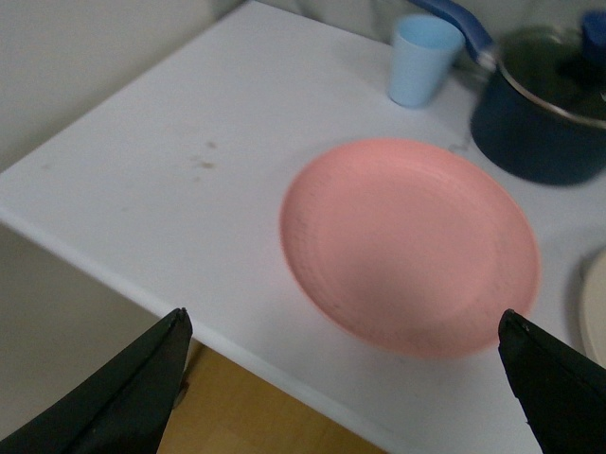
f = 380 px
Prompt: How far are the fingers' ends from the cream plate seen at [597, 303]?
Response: ~34cm

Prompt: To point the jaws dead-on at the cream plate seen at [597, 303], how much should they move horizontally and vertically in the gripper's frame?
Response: right: 25cm; down: 15cm

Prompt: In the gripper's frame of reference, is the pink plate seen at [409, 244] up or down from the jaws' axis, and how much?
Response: down: 12cm

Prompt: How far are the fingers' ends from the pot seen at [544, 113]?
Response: ~37cm

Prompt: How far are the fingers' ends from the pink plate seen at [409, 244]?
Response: ~28cm

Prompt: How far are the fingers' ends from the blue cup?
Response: ~41cm

